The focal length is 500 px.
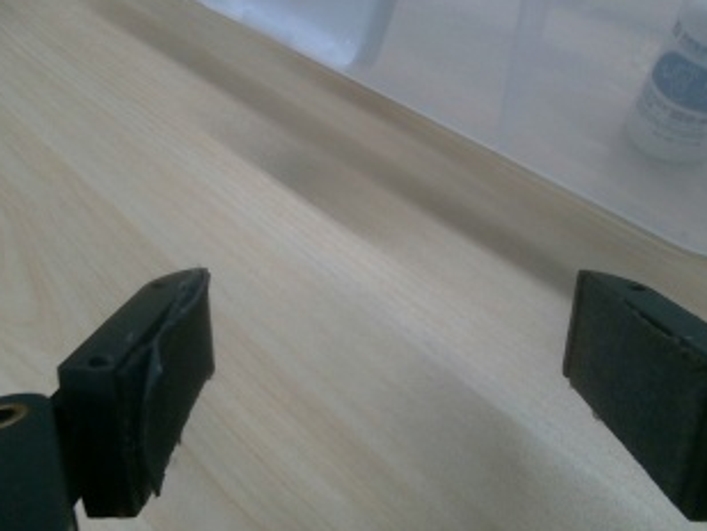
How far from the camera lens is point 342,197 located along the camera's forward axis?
18.0 cm

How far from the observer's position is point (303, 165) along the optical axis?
0.619 feet

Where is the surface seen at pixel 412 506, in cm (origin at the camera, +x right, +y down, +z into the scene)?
(1.6, 6.4, 13.1)

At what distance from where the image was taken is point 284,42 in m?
0.144

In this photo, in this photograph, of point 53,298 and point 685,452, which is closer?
point 685,452

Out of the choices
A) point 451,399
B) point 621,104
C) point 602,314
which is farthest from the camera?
point 621,104

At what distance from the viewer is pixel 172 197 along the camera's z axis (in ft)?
0.621

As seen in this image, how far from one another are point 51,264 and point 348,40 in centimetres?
13.5

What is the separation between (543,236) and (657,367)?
0.304 feet

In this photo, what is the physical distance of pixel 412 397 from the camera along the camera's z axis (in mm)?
144

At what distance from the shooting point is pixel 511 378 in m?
0.144

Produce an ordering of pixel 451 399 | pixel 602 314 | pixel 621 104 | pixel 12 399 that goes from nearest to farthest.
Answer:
pixel 12 399 → pixel 602 314 → pixel 451 399 → pixel 621 104

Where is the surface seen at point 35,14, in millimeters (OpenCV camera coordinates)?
(-170, -134, 260)

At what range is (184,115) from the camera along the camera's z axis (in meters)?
0.210

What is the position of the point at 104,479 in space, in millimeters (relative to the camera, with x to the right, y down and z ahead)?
(-34, 29, 67)

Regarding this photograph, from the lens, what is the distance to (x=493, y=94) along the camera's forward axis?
194mm

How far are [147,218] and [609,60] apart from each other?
0.621 feet

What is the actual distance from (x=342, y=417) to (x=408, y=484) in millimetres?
25

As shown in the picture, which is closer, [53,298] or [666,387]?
[666,387]

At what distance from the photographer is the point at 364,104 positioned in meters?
0.200

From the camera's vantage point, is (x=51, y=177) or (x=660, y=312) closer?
(x=660, y=312)

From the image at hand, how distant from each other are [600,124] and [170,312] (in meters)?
0.167

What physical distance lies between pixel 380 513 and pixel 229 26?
8.58 inches
